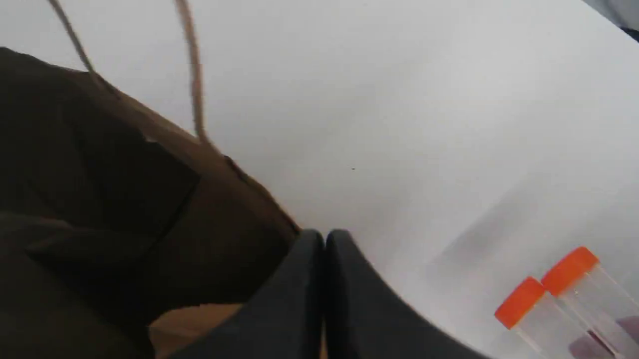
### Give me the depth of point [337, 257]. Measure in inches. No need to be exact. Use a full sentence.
The estimated depth of point [337, 257] from the camera is 4 inches.

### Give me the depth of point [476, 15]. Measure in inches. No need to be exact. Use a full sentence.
The estimated depth of point [476, 15] from the camera is 19 inches.

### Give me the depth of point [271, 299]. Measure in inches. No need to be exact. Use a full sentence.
The estimated depth of point [271, 299] from the camera is 3 inches.

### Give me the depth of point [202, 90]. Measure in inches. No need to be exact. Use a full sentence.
The estimated depth of point [202, 90] from the camera is 19 inches.

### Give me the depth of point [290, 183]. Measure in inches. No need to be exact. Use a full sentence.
The estimated depth of point [290, 183] from the camera is 17 inches.

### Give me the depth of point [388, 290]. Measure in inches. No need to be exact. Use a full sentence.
The estimated depth of point [388, 290] from the camera is 3 inches.

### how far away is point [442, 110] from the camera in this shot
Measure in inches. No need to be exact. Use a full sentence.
Relative to the camera, point [442, 110] sits at a depth of 18 inches.

